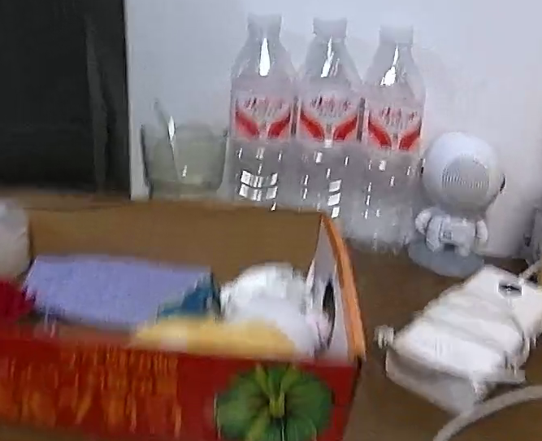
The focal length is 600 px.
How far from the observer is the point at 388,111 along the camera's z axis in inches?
22.09

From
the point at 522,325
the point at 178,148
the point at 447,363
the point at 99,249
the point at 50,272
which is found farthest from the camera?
the point at 178,148

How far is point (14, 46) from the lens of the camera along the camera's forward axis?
50.3cm

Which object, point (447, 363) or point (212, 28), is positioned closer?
point (447, 363)

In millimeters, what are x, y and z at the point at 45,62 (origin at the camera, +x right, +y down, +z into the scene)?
(-195, -147, 504)

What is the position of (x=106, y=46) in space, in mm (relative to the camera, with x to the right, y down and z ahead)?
(-149, -168, 545)

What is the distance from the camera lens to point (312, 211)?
19.47 inches

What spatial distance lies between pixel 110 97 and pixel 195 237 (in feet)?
0.57

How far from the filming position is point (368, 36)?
1.940 ft

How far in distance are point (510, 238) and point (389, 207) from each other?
15.8 centimetres

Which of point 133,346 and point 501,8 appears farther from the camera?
point 501,8

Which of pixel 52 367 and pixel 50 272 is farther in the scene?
pixel 50 272

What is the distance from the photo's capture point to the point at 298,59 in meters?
0.59

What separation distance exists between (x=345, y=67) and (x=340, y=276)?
0.27 metres

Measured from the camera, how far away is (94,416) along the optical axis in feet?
0.96

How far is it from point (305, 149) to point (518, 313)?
0.844 ft

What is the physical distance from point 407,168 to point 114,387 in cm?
38.6

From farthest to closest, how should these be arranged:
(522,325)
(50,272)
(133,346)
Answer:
(50,272) → (522,325) → (133,346)

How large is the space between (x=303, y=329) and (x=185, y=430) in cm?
9.6

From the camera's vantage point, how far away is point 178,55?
2.007 ft

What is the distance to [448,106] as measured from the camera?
0.61m

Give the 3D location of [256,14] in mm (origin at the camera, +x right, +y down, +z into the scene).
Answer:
(-8, -197, 558)

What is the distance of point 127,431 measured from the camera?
298 mm
